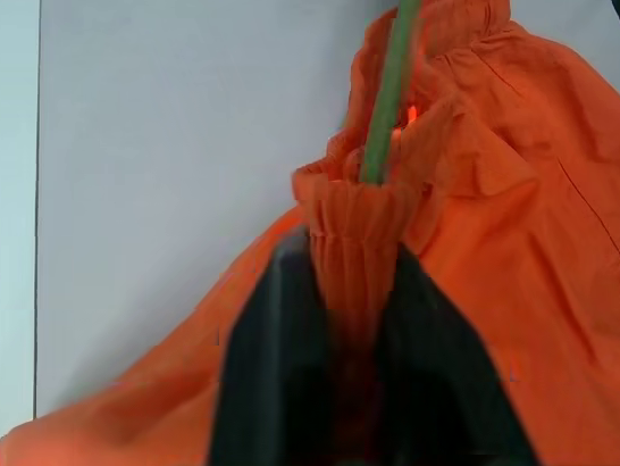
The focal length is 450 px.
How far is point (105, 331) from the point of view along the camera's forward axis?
0.257 metres

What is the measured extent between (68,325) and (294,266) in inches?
9.68

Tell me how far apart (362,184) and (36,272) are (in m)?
0.281

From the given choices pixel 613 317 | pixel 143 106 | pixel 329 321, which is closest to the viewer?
pixel 329 321

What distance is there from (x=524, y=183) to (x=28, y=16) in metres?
0.379

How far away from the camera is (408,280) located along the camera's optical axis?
0.067 meters

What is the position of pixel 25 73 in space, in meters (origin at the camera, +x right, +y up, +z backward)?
(-0.216, 0.121, -0.323)

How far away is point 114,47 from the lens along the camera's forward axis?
1.052 ft

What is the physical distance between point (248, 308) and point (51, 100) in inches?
12.90

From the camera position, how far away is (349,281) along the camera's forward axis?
0.064 m

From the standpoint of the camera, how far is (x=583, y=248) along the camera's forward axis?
0.209 metres

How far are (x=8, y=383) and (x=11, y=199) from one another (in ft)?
0.391

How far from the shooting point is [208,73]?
0.298m

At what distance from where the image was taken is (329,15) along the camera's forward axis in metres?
0.295

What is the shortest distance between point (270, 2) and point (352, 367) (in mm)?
303

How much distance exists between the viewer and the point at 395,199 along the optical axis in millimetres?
63

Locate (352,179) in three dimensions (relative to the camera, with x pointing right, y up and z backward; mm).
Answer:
(6, 8, -68)

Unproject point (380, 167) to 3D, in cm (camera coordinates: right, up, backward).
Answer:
(1.1, 1.0, -7.0)

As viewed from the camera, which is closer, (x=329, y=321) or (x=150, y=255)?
(x=329, y=321)

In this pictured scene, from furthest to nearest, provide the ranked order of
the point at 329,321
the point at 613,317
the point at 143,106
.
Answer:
1. the point at 143,106
2. the point at 613,317
3. the point at 329,321

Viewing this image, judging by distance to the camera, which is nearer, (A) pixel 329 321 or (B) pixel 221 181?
(A) pixel 329 321

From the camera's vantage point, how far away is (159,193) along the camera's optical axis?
0.277m
